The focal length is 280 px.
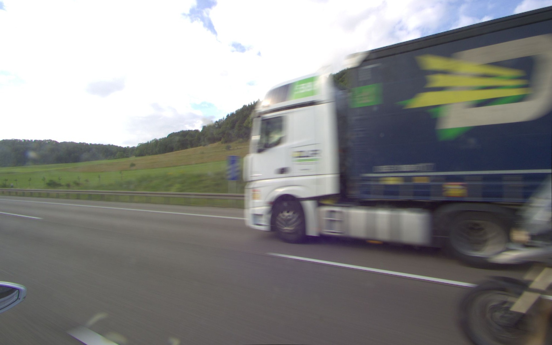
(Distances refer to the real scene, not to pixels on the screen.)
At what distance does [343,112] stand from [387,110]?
2.98 ft

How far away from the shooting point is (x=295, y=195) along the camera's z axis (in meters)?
6.55

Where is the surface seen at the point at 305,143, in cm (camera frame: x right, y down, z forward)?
(67, -75, 642)

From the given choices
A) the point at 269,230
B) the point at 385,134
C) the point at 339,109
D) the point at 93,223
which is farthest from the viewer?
the point at 93,223

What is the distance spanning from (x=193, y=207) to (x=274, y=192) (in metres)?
9.90

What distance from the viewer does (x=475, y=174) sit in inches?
185

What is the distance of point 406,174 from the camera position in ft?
17.3

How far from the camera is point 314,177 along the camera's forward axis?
6.35 meters

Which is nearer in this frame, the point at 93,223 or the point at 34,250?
the point at 34,250

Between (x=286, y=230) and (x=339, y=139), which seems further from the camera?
(x=286, y=230)

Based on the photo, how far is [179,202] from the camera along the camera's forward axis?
19.0 meters

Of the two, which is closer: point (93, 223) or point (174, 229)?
point (174, 229)

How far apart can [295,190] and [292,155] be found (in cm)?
78

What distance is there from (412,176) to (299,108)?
2817mm

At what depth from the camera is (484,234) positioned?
15.7 feet

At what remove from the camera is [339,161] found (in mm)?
5973

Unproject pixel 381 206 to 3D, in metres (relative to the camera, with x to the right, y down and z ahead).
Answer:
(2.14, 0.56, 5.77)

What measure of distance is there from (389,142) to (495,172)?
171cm

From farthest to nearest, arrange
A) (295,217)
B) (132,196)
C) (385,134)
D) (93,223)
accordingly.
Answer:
(132,196), (93,223), (295,217), (385,134)

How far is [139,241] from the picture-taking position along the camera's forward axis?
7.05m

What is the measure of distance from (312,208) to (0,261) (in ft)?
20.1

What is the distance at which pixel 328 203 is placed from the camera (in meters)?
6.53

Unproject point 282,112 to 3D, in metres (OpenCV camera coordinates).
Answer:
(0.17, -1.59, 7.17)
